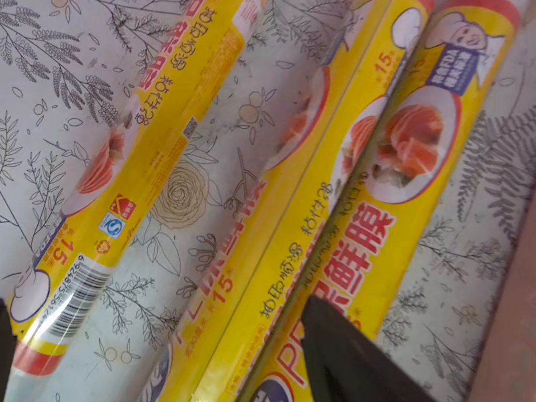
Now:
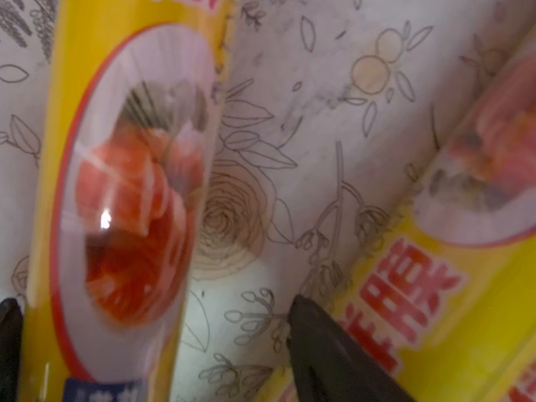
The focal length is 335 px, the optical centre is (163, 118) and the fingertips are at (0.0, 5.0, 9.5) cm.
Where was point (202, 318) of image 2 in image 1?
[175, 253]
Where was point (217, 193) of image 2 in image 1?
[177, 177]
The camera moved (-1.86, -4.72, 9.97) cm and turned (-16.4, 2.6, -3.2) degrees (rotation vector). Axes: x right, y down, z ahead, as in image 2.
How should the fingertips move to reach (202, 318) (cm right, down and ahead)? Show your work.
Same point in image 1: (175, 253)
Lens distortion: small
Corrected for the turn = (175, 253) rotated by (16.4, -2.6, 3.2) degrees = (155, 151)
Parallax in y = 151 - 318 = -167 px
Pixels from centre = 151 - 118 = 33 px
Depth = (focal length · move down - pixels from centre · move ahead) / parallax = (335 · (-4.72) - 33 · 9.97) / (-167) = (-1581.2 - 329.01) / (-167) = -1910.21 / (-167) = 11.4 cm
Right of the camera ≈ 1.4 cm
Down from the camera ≈ 6.4 cm
Offset = (right, down, depth) - fingertips = (1.4, 6.4, 11.4) - (0.0, 5.0, 9.5) = (1.4, 1.4, 1.9) cm
Between the fingers? no
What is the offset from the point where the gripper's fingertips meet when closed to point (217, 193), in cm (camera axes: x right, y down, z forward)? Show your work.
Same point in image 1: (177, 177)
Lens distortion: small
Corrected for the turn = (177, 177) rotated by (16.4, -2.6, 3.2) degrees = (161, 81)
Parallax in y = 81 - 193 = -112 px
Pixels from centre = 81 - 118 = -37 px
Depth = (focal length · move down - pixels from centre · move ahead) / parallax = (335 · (-4.72) - (-37) · 9.97) / (-112) = (-1581.2 - (-368.89)) / (-112) = -1212.31 / (-112) = 10.8 cm
Right of the camera = (x - centre x) · depth / focal length = (217 - 163) · 10.8 / 335 = 1.7 cm
Down from the camera = (y - centre y) · depth / focal length = (193 - 118) · 10.8 / 335 = 2.4 cm
Offset = (right, down, depth) - fingertips = (1.7, 2.4, 10.8) - (0.0, 5.0, 9.5) = (1.7, -2.6, 1.3) cm
Between the fingers? no
